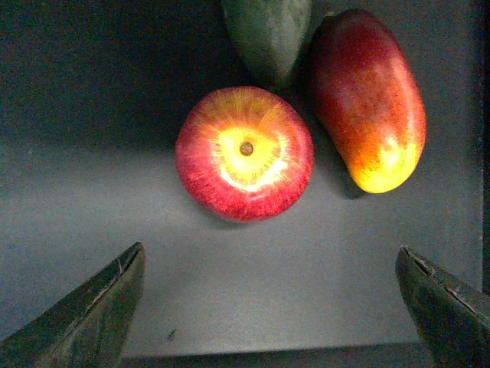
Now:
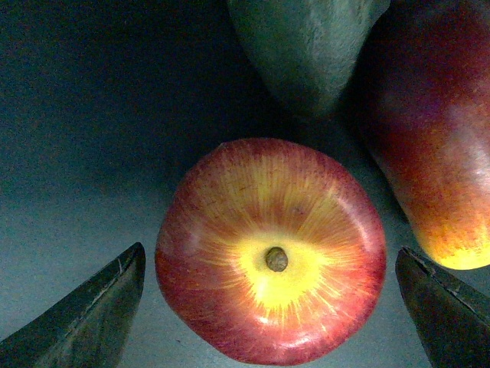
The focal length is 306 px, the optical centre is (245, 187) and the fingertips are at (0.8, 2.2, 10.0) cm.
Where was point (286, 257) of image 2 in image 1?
[252, 147]
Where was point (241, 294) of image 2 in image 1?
[225, 162]
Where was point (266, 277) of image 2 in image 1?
[240, 158]
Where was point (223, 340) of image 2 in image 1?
[214, 191]
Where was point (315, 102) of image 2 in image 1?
[275, 73]
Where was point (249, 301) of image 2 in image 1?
[230, 166]
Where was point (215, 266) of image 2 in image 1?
[210, 142]
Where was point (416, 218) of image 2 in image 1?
[345, 153]
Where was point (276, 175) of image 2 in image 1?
[246, 96]
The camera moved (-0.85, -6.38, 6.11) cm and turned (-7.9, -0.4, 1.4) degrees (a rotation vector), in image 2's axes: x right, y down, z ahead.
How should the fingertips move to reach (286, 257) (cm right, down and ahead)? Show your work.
Match in image 1: (252, 147)
Lens distortion: small
Without the rotation = (252, 147) rotated by (7.9, 0.4, -1.4) degrees = (253, 103)
Parallax in y = 103 − 257 = -154 px
Pixels from centre = 103 − 187 = -84 px
Depth = (focal length × move down − pixels from centre × move ahead) ÷ parallax = (306 × (-6.38) − (-84) × 6.11) ÷ (-154) = (-1952.28 − (-513.24)) ÷ (-154) = -1439.04 ÷ (-154) = 9.3 cm
Right of the camera = (x − centre x) × depth ÷ focal length = (286 − 245) × 9.3 ÷ 306 = 1.2 cm
Down from the camera = (y − centre y) × depth ÷ focal length = (257 − 187) × 9.3 ÷ 306 = 2.1 cm
Offset = (right, down, depth) − fingertips = (1.2, 2.1, 9.3) − (0.8, 2.2, 10.0) = (0.4, -0.1, -0.7) cm
Between the fingers? yes
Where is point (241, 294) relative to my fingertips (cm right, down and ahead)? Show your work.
Match in image 1: (225, 162)
Lens distortion: small
Without the rotation = (225, 162) rotated by (7.9, 0.4, -1.4) degrees = (226, 119)
Parallax in y = 119 − 294 = -175 px
Pixels from centre = 119 − 187 = -68 px
Depth = (focal length × move down − pixels from centre × move ahead) ÷ parallax = (306 × (-6.38) − (-68) × 6.11) ÷ (-175) = (-1952.28 − (-415.48)) ÷ (-175) = -1536.8 ÷ (-175) = 8.8 cm
Right of the camera = (x − centre x) × depth ÷ focal length = (241 − 245) × 8.8 ÷ 306 = -0.1 cm
Down from the camera = (y − centre y) × depth ÷ focal length = (294 − 187) × 8.8 ÷ 306 = 3.1 cm
Offset = (right, down, depth) − fingertips = (-0.1, 3.1, 8.8) − (0.8, 2.2, 10.0) = (-0.9, 0.9, -1.2) cm
Between the fingers? yes
